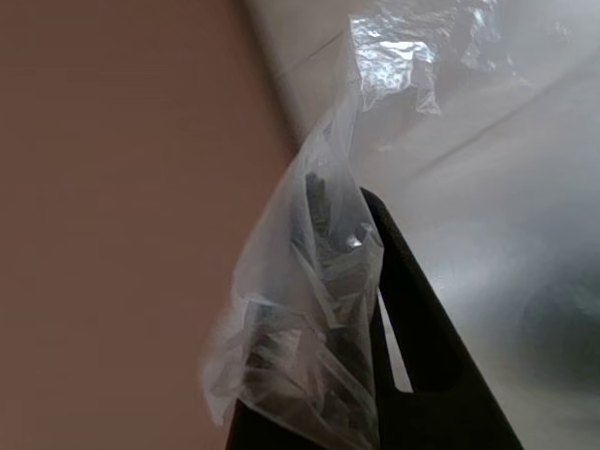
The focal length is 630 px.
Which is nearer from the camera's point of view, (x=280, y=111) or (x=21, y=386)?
(x=21, y=386)

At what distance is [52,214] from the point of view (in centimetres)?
91.2

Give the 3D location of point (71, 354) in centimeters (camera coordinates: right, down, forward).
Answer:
(-32.5, 18.3, 87.9)

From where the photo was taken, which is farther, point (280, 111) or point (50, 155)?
point (280, 111)

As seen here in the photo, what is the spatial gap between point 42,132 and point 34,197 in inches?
4.07

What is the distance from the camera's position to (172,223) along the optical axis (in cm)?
102.1

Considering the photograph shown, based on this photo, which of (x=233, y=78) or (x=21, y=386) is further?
(x=233, y=78)

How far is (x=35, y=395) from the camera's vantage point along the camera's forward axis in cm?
83.9

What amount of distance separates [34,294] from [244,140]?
0.462m

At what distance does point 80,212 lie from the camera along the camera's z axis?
93.5cm

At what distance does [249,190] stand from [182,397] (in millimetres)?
379

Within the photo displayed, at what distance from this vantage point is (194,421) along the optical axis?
96.5 centimetres

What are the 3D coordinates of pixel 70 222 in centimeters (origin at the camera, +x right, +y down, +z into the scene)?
(-34.3, -0.4, 92.4)

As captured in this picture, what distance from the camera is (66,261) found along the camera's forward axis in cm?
90.7

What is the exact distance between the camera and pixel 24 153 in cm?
90.9

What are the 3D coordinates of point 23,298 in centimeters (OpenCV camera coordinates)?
(-38.6, 10.3, 86.3)

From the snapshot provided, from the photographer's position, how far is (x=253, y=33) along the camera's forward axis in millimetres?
1218

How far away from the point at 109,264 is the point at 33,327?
0.463 feet

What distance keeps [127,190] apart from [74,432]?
36.9cm

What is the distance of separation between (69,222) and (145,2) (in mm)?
427

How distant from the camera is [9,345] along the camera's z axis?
83.8 centimetres
